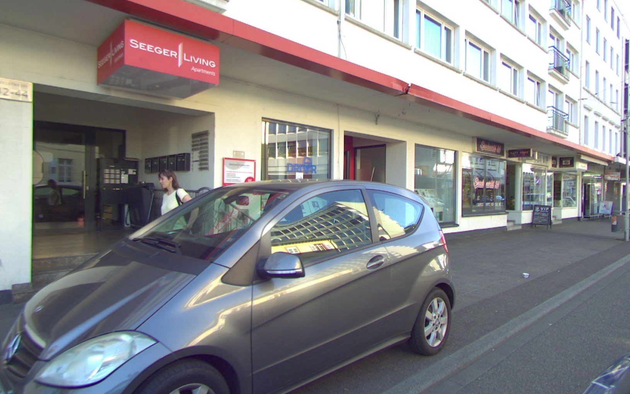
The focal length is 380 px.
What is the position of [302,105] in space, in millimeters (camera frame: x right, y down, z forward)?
(-268, -1830, 7952)

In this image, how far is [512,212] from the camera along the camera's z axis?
17.4 m

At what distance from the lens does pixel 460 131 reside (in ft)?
42.2

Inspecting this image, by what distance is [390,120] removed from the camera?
399 inches

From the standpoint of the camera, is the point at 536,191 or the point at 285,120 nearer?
the point at 285,120

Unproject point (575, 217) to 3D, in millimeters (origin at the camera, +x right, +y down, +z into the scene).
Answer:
(14681, 1096, 22612)

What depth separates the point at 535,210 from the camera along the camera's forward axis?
17966 millimetres

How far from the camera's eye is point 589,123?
25.2 metres

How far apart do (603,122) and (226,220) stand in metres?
32.2

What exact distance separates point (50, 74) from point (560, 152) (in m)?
21.4

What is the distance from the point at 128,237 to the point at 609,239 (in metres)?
15.4

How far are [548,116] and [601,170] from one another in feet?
41.9

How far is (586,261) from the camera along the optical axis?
9005 millimetres

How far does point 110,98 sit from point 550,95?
811 inches

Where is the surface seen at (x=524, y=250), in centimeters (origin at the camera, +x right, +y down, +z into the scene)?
(545, 135, 1035)

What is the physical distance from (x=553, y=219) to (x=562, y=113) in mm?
6733

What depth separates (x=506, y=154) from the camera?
15.6 metres

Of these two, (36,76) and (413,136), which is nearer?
(36,76)

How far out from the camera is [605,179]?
28.1m

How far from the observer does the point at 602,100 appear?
88.1 feet

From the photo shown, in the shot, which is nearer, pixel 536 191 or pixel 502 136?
pixel 502 136

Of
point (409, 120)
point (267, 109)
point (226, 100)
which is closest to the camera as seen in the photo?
point (226, 100)

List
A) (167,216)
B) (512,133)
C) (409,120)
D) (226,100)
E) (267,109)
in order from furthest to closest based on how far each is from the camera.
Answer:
1. (512,133)
2. (409,120)
3. (267,109)
4. (226,100)
5. (167,216)
